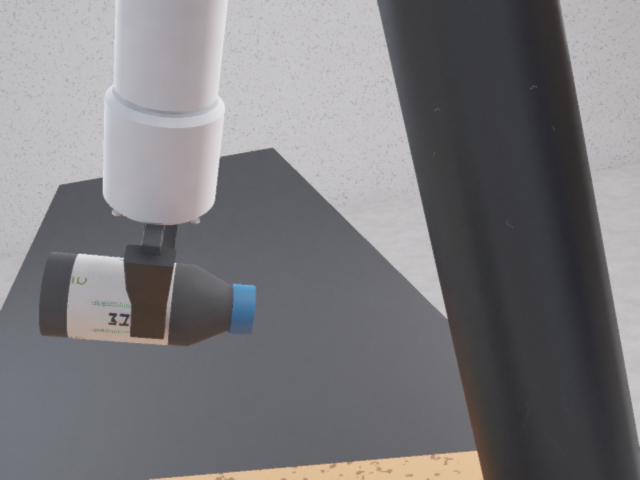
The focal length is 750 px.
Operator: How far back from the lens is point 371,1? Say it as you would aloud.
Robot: Three thousand three hundred ninety millimetres
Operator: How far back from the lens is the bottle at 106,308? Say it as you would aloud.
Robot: Four hundred twenty-one millimetres
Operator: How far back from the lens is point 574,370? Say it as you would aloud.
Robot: Two hundred eight millimetres
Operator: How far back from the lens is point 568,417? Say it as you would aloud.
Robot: Two hundred ten millimetres
